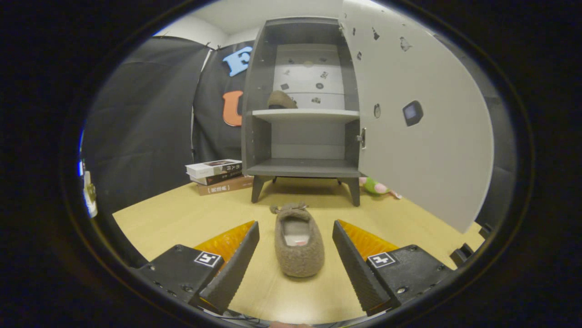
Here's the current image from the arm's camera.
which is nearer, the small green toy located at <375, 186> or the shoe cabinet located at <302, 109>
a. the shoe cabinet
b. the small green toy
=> a
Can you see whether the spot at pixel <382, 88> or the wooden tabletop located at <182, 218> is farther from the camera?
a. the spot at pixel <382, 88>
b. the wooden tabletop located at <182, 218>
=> b
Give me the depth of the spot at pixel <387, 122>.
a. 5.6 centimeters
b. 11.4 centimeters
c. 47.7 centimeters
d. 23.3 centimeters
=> d
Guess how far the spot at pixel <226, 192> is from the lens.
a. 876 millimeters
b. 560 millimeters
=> b
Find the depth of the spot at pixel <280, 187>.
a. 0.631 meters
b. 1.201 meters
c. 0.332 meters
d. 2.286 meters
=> a
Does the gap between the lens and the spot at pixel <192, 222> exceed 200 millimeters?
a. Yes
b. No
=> a
